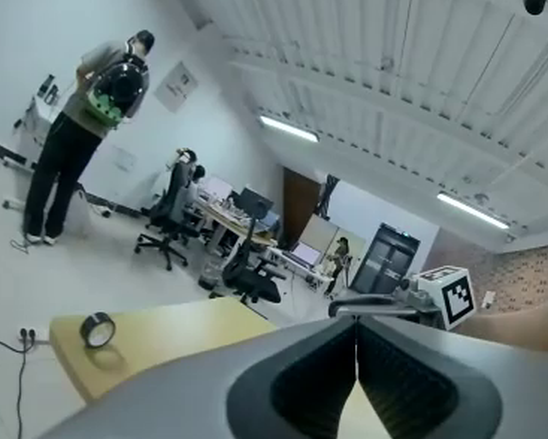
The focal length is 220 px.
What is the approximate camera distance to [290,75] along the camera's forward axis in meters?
2.66

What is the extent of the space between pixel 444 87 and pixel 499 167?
1.32m

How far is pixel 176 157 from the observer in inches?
98.90

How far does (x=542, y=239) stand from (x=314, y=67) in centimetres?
409.3

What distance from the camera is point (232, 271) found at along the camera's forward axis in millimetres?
2137

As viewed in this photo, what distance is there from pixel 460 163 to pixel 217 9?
391.2 centimetres

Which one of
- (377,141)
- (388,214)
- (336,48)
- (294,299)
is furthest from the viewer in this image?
(388,214)

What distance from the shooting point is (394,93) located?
200.0cm

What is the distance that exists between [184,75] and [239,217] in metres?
2.17

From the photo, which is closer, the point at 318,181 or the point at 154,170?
the point at 154,170

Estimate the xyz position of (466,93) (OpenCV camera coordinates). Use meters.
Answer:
(1.661, -1.173, 1.342)

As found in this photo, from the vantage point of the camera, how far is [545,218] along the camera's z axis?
169.5 cm

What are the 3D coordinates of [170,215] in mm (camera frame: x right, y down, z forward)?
(-1093, -30, 2463)

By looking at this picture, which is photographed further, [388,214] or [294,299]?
[388,214]

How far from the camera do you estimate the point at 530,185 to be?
1.53m

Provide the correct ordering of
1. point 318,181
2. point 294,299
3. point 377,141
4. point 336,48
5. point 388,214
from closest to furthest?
point 336,48, point 377,141, point 294,299, point 388,214, point 318,181

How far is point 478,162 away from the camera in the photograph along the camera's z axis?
1936 mm

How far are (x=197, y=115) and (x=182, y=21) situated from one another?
1376 mm

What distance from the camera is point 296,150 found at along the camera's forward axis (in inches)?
183.59

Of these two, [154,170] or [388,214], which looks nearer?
[154,170]

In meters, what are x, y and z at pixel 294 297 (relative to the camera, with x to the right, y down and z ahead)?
(0.299, 1.287, 3.665)

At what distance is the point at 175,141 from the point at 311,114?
219.4 centimetres

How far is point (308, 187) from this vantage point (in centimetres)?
510.5
